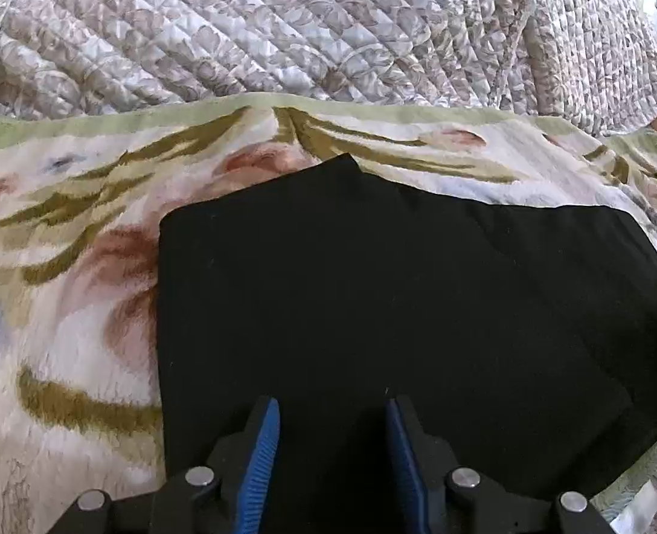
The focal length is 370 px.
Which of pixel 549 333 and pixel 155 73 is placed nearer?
pixel 549 333

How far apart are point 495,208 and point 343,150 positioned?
0.462ft

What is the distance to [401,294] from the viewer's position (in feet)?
0.527

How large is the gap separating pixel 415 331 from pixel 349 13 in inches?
17.49

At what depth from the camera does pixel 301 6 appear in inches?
15.45

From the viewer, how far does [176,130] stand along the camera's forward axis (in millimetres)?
320

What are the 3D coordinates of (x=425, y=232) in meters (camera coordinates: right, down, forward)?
(0.054, -0.020, 0.201)

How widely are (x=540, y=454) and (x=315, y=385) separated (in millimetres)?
93

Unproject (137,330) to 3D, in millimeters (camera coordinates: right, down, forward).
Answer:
(-86, 27, 148)

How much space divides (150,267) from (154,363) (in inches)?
2.55

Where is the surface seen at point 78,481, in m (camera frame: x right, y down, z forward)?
(-0.087, 0.070, 0.090)

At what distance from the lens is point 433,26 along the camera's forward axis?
0.421 meters

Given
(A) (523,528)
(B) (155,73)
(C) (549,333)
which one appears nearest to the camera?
(A) (523,528)

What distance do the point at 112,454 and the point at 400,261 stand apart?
150mm

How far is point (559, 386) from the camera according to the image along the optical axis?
0.443 feet

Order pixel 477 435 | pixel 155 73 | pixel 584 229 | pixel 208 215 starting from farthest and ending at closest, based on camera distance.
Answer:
pixel 155 73 > pixel 584 229 > pixel 208 215 > pixel 477 435

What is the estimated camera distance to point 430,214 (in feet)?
0.719

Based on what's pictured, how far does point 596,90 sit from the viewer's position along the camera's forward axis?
23.45 inches

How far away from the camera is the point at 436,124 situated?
1.388 feet

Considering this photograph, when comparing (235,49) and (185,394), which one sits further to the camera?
(235,49)

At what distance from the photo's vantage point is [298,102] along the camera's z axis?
39.1 centimetres

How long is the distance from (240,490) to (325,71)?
0.481 metres

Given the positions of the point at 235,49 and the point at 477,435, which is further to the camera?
the point at 235,49
